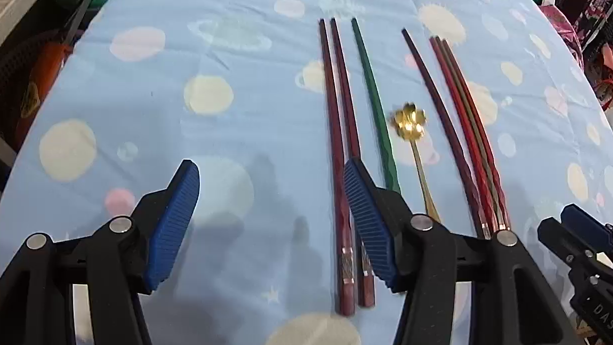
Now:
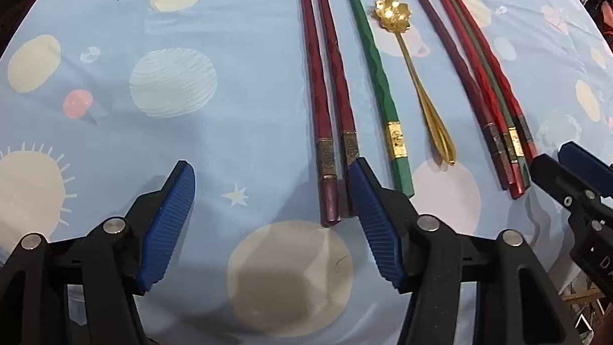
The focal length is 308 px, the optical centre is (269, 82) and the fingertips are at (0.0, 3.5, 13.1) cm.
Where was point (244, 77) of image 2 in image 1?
[277, 190]
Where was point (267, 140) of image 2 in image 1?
[298, 249]
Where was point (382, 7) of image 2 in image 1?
[401, 118]
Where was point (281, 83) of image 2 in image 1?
[310, 196]
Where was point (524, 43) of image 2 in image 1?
[525, 134]
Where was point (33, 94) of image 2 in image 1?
[71, 185]
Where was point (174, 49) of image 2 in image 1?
[211, 157]
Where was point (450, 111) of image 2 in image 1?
[451, 217]
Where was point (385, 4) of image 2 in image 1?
[404, 115]
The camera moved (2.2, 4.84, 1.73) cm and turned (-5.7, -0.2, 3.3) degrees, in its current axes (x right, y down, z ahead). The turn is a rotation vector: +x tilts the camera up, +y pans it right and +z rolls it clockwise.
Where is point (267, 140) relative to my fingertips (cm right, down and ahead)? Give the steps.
Match in image 1: (298, 249)
Lens distortion: too large to triangulate
Depth ≈ 14.2 cm
Right of the camera = (x - centre x) · depth / focal length = (267 - 269) · 14.2 / 308 = -0.1 cm
Down from the camera = (y - centre y) · depth / focal length = (140 - 82) · 14.2 / 308 = 2.7 cm
From the fingertips = (right, down, depth) - fingertips = (-0.1, 2.7, 14.2) - (0.0, 3.5, 13.1) = (-0.1, -0.8, 1.1) cm
Would the fingertips close on that exact spot? maybe
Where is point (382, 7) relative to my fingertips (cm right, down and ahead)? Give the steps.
Match in image 1: (401, 118)
Lens distortion: too large to triangulate
Depth ≈ 19.2 cm
Right of the camera ≈ 7.5 cm
Down from the camera ≈ -5.0 cm
From the fingertips = (right, down, depth) - fingertips = (7.5, -5.0, 19.2) - (0.0, 3.5, 13.1) = (7.5, -8.5, 6.1) cm
Would the fingertips close on that exact spot? no
